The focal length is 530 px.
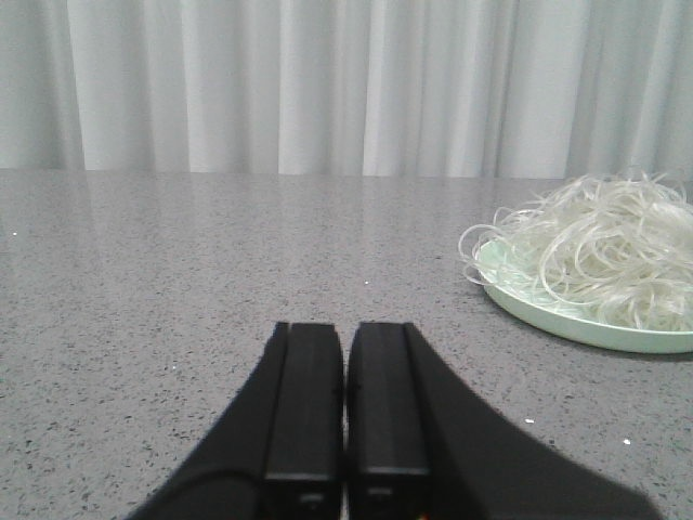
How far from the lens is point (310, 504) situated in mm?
72

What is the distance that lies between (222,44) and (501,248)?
1.688 feet

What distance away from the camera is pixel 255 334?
0.342 m

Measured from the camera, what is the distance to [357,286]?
41.5 centimetres

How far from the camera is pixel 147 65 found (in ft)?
2.533

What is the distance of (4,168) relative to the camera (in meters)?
0.798

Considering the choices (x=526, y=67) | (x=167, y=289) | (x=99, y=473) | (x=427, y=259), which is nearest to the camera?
(x=99, y=473)

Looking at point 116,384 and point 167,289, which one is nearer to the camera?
point 116,384

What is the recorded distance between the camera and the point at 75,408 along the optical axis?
268 millimetres

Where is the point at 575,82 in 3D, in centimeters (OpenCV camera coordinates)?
(32.5, -21.8, 76.3)

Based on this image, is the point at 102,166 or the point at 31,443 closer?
the point at 31,443

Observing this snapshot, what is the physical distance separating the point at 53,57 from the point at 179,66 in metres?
0.192

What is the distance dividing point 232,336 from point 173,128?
54.0cm

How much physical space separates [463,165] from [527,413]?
1.881 ft

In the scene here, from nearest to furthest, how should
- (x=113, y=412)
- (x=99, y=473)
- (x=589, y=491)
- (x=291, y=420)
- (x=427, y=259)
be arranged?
(x=589, y=491)
(x=291, y=420)
(x=99, y=473)
(x=113, y=412)
(x=427, y=259)

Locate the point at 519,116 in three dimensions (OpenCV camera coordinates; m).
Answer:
(0.257, -0.179, 0.799)

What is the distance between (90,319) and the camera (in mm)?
357

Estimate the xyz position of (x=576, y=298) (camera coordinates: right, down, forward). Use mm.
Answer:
(152, 41, 354)

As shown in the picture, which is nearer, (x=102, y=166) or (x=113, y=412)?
(x=113, y=412)

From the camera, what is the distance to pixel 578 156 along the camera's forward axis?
81.6cm

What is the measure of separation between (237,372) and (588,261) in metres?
0.238

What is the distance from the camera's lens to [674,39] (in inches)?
29.57

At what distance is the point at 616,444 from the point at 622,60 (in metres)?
0.687
